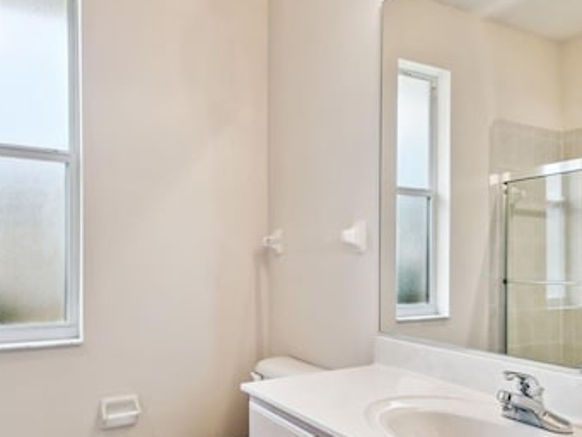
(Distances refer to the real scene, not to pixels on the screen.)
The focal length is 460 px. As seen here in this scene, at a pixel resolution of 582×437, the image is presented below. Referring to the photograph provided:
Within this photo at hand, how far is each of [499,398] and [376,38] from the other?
132 cm

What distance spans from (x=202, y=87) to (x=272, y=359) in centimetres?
135

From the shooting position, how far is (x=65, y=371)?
1823 mm

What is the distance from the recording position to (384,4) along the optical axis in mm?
1787

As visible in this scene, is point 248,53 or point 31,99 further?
point 248,53

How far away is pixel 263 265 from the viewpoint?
7.80ft

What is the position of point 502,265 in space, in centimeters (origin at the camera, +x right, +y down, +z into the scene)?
(61, 14, 138)

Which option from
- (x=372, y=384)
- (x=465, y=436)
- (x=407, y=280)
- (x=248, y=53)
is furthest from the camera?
(x=248, y=53)

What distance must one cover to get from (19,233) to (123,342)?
0.64 m

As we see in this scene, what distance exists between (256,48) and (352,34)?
0.69 metres

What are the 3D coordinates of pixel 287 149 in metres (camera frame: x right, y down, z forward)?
(-0.02, -0.32, 2.29)

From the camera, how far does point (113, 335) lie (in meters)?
1.94

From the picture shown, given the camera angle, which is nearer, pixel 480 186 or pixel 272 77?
pixel 480 186

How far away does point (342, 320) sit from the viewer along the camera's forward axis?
6.17ft

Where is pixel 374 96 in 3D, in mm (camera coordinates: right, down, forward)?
(306, -444, 1820)

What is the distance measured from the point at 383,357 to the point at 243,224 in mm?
1011

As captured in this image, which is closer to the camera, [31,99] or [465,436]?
[465,436]

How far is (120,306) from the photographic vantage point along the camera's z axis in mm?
1974

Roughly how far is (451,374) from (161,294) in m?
1.29

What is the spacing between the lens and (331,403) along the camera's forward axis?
1.19m

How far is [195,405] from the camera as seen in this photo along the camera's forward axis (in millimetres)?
2101

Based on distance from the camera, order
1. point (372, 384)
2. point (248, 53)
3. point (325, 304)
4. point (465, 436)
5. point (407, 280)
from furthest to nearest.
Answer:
point (248, 53) → point (325, 304) → point (407, 280) → point (372, 384) → point (465, 436)

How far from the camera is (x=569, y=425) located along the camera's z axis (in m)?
1.02
